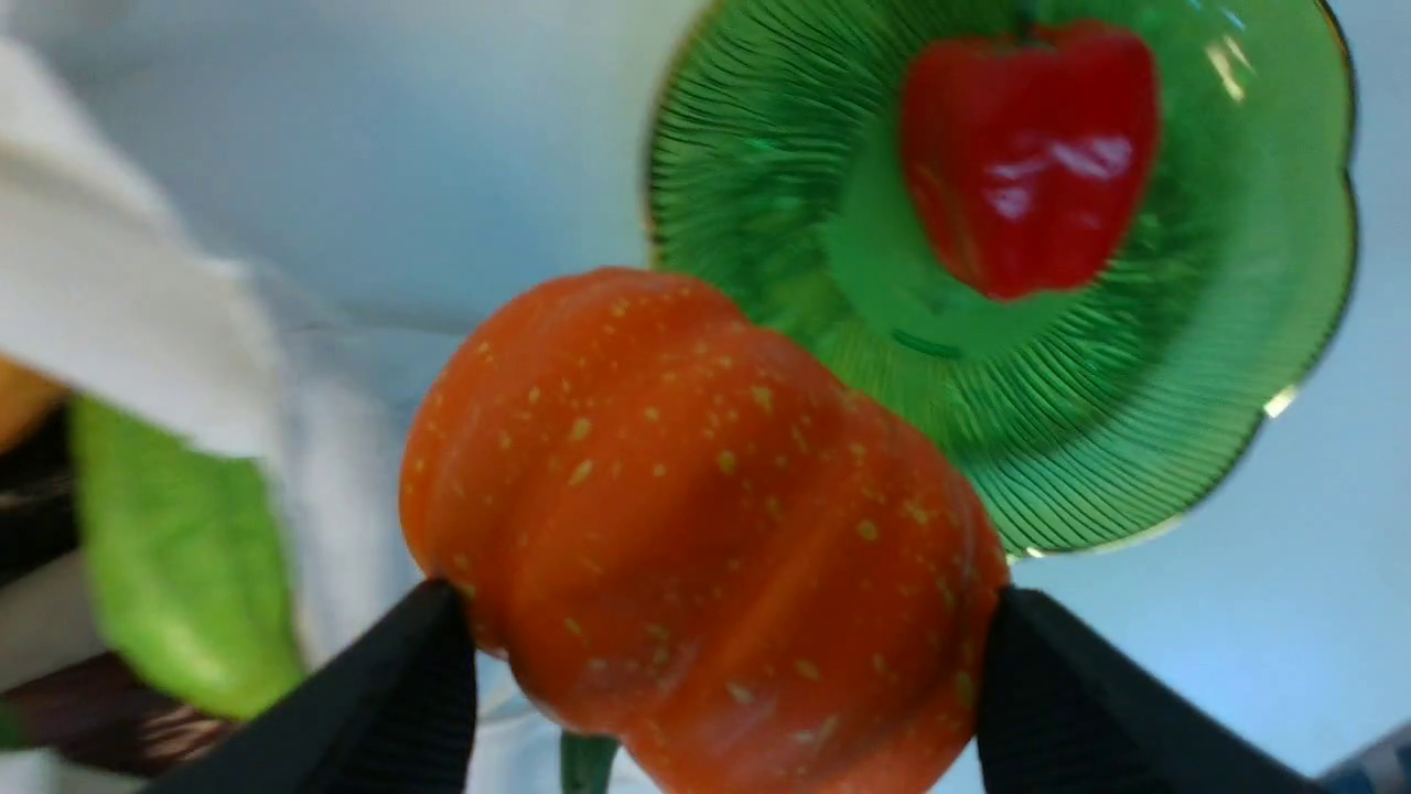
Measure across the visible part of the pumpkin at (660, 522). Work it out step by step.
Actual span ≈ 7.4 cm
Endpoints: (445, 369), (968, 740)
Apparent span = √((968 - 445)² + (740 - 369)²) = 641 px
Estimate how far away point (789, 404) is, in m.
0.107
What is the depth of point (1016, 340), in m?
0.367
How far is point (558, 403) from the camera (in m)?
0.107
